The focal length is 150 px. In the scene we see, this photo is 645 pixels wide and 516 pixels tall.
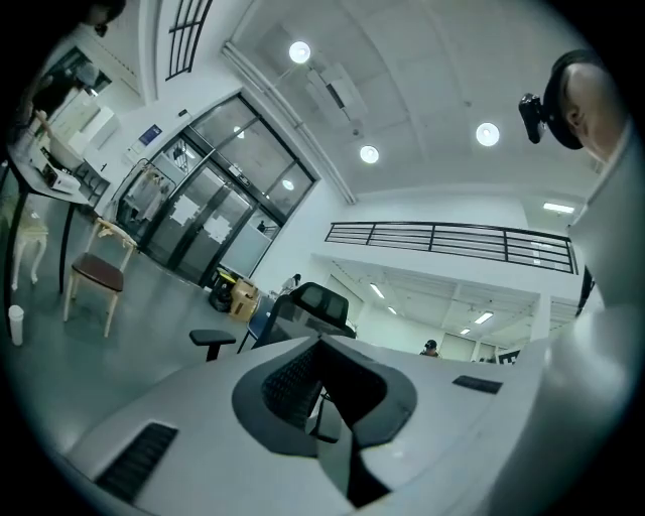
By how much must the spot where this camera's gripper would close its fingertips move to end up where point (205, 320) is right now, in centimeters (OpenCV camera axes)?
(-172.8, 88.4, 172.1)

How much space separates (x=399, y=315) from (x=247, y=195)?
792.0cm

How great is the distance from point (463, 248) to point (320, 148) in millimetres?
4306

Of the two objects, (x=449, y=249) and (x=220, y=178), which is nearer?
(x=449, y=249)

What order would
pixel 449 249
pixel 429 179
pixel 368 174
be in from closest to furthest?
pixel 449 249, pixel 429 179, pixel 368 174

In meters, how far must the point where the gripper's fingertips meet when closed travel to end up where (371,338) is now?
8.175

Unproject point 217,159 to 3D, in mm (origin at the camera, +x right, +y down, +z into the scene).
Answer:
(-2366, -2219, 2697)

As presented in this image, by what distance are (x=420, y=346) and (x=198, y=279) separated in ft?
27.497

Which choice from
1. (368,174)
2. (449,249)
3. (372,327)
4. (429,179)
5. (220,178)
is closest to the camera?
(449,249)

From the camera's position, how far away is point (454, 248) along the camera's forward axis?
250.1 centimetres

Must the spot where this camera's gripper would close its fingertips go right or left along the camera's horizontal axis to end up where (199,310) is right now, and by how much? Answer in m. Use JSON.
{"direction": "left", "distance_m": 1.964}

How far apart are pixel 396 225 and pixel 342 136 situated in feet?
10.932

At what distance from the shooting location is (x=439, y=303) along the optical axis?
3.739 meters

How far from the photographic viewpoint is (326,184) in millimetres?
4707

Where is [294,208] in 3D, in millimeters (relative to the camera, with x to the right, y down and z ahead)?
(-815, -1493, 4430)

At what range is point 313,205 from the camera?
14.743 feet

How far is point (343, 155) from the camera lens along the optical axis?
15.562 ft

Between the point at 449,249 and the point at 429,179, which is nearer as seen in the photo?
the point at 449,249

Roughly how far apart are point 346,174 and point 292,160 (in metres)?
2.015

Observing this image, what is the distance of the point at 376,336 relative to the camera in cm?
678.3

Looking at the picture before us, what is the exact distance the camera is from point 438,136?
2821 mm

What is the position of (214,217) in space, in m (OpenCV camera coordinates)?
(-2.421, -0.911, 2.958)

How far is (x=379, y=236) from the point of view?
12.137 ft

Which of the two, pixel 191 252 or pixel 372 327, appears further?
pixel 372 327

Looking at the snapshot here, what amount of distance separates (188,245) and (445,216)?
5764mm

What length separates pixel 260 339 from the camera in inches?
30.20

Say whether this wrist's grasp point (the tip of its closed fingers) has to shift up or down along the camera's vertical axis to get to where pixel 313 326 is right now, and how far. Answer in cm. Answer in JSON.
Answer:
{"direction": "down", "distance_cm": 34.1}
